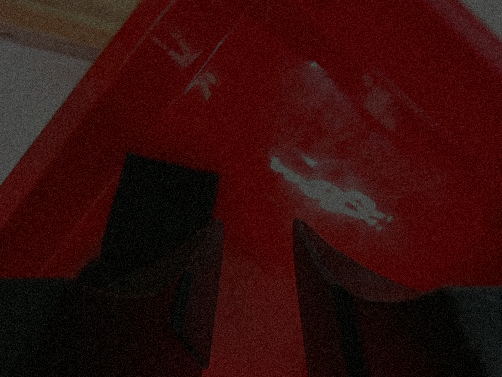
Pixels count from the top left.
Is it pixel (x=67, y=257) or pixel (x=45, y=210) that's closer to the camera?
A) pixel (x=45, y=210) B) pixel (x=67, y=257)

A)

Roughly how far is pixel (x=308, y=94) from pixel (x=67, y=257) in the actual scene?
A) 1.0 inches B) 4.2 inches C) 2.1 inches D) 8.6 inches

D)

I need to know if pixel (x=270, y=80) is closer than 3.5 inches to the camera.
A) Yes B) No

B)

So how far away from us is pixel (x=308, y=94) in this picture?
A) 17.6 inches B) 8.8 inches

B)

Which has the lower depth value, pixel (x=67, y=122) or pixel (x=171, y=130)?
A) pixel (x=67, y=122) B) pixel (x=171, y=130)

A)

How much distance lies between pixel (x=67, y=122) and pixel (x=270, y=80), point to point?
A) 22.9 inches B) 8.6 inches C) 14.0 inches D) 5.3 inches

D)

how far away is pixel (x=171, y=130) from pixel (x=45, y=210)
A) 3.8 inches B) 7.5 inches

A)

